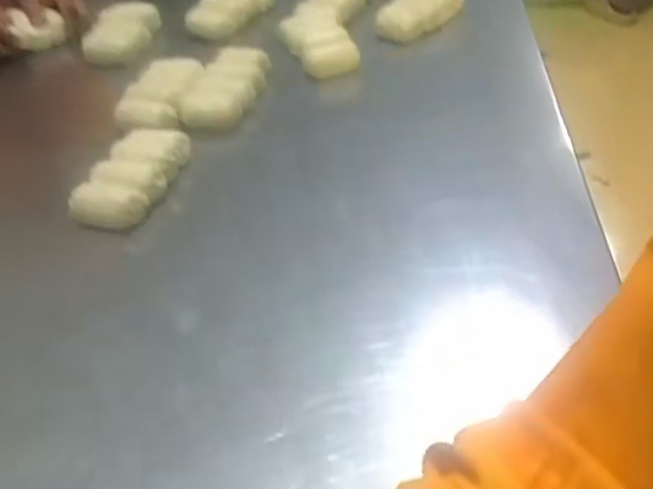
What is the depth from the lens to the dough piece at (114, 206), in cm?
81.3
